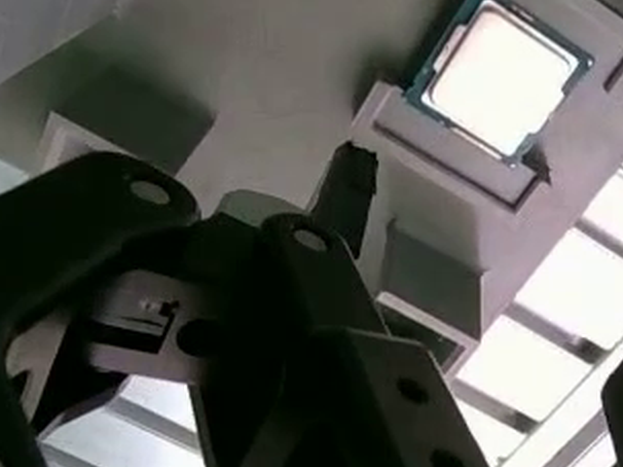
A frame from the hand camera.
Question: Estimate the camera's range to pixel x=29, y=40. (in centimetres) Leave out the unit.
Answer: 18.6

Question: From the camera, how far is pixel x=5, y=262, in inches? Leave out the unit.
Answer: 3.6

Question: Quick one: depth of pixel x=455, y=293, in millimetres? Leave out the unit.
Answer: 242

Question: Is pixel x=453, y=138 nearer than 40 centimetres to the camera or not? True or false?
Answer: true

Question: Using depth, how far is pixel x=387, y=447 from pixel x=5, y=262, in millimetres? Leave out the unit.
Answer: 44

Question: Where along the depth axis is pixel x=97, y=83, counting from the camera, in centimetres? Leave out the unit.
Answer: 24.6

